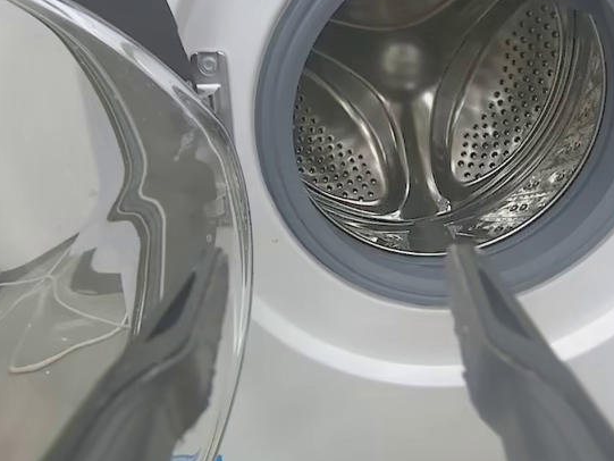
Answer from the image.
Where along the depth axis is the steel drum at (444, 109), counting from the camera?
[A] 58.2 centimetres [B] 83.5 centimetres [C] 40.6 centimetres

[B] 83.5 centimetres

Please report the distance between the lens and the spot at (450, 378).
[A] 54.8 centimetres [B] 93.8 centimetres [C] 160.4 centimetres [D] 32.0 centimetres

[A] 54.8 centimetres

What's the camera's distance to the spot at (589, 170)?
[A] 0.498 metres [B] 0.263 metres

[A] 0.498 metres

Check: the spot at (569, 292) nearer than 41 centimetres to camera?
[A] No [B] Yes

[A] No

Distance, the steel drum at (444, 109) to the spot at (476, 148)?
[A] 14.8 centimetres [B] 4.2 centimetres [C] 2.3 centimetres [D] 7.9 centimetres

[D] 7.9 centimetres

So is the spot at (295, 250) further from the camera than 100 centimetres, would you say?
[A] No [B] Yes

[A] No

